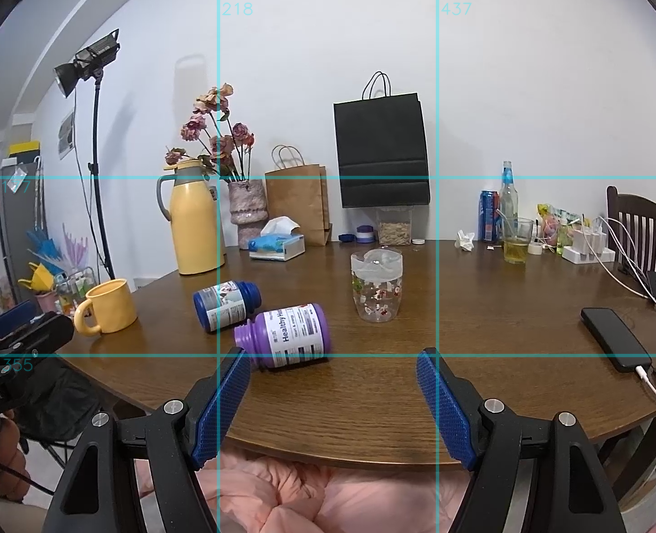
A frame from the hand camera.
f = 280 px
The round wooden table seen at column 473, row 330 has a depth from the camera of 33cm.
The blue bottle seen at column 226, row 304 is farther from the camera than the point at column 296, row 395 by 12cm.
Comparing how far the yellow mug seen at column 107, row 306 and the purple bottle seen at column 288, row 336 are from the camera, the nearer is the purple bottle.
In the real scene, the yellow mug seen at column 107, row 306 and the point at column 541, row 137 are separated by 124cm, point to point.
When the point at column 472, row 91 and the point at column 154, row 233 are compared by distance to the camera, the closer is the point at column 472, row 91.
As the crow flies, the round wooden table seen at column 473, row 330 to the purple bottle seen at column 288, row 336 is 24cm.
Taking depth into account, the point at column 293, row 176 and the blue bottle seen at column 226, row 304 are 61cm apart.
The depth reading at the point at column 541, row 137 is 65cm.
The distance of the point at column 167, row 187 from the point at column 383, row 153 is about 95cm.
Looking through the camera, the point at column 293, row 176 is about 87cm away.
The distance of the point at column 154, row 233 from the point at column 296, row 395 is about 127cm.
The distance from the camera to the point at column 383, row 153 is 71cm.
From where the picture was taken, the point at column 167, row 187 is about 108cm away.
